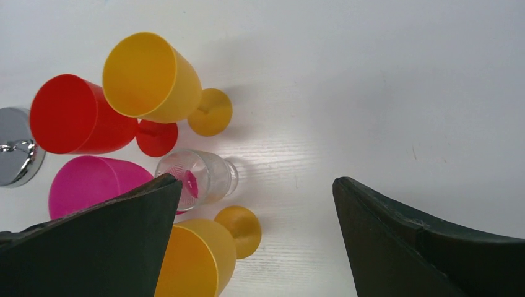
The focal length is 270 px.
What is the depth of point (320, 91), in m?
0.381
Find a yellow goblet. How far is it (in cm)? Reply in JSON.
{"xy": [153, 92], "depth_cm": 30.7}
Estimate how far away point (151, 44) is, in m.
0.267
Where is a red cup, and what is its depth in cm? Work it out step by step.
Position in the image: (77, 125)
Edges: (83, 80), (83, 153)
Size in the image = 153 - 80 = 73 px
True size ~ 7.7 cm
Depth = focal length * true size / size in the image = 270 * 7.7 / 73 = 28.5 cm
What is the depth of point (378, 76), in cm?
36.6
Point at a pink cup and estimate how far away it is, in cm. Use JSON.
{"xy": [93, 179], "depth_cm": 29.0}
